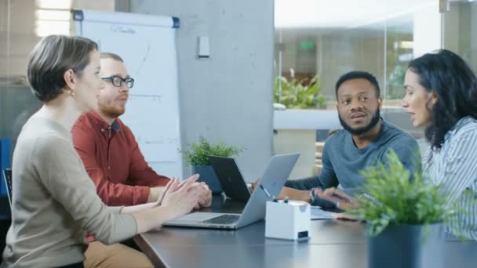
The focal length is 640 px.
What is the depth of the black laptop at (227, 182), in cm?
268.0
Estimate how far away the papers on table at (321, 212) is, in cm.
234.6
